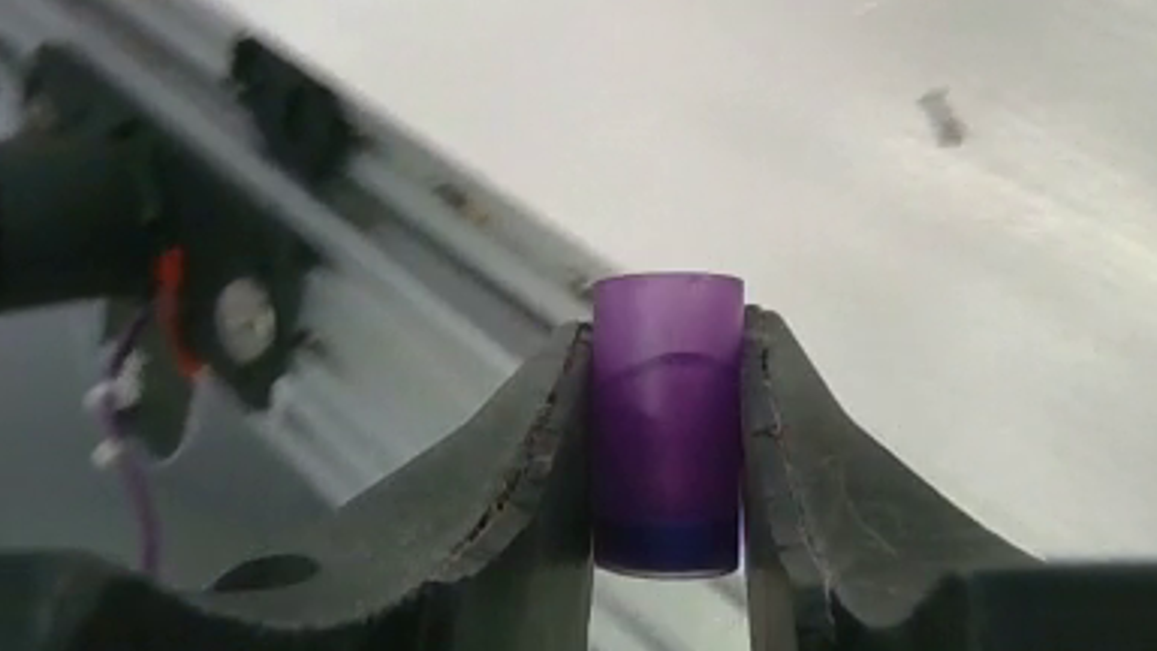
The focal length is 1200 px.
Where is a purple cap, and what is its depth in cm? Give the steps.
Pixel: (685, 408)
Opposite edges: (592, 426), (739, 426)
Span in the image = 739 − 592 = 147 px
True span ≈ 1.3 cm
Distance from the camera = focal length × true span / span in the image = 1200 × 1.3 / 147 = 10.6 cm
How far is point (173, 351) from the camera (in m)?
0.453
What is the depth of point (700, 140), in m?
0.281
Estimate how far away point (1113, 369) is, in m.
0.220
